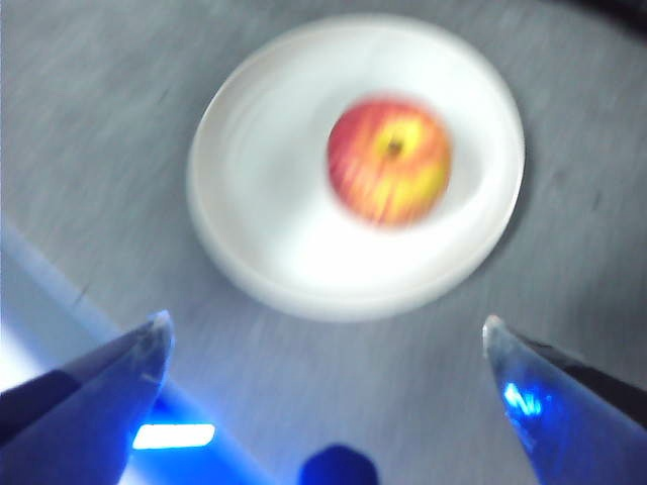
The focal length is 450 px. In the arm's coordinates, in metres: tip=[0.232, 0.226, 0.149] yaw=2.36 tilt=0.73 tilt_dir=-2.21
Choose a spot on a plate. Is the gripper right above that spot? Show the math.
Plate: at (273, 222)
Where the gripper would land: (360, 367)
Offset right in the image ≈ -0.055 m
Offset up in the image ≈ 0.091 m
Image right, in the arm's axes = (cos(yaw), sin(yaw)) = (cos(2.36), sin(2.36)) = (-0.710, 0.704)
Image up, in the arm's axes = (-sin(yaw), cos(yaw)) = (-0.704, -0.710)
Move = offset right * image right + offset up * image up = -0.055 * (-0.710, 0.704) + 0.091 * (-0.704, -0.710) = (-0.025, -0.103) m
Target = tip + move = (0.232, 0.226) + (-0.025, -0.103) = (0.207, 0.123) m
Length of the move = sqrt((-0.025)^2 + (-0.103)^2) = 0.106 m
Lined up (within 0.02 m)? 0.106 >= 0.02, so no
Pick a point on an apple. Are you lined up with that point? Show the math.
Apple: at (389, 147)
Where the gripper would land: (360, 367)
Offset right in the image ≈ 0.020 m
Offset up in the image ≈ 0.102 m
Image right, in the arm's axes = (cos(yaw), sin(yaw)) = (cos(2.36), sin(2.36)) = (-0.710, 0.704)
Image up, in the arm's axes = (-sin(yaw), cos(yaw)) = (-0.704, -0.710)
Move = offset right * image right + offset up * image up = 0.020 * (-0.710, 0.704) + 0.102 * (-0.704, -0.710) = (-0.086, -0.058) m
Target = tip + move = (0.232, 0.226) + (-0.086, -0.058) = (0.146, 0.168) m
Length of the move = sqrt((-0.086)^2 + (-0.058)^2) = 0.104 m
Lined up (within 0.02 m)? 0.104 >= 0.02, so no
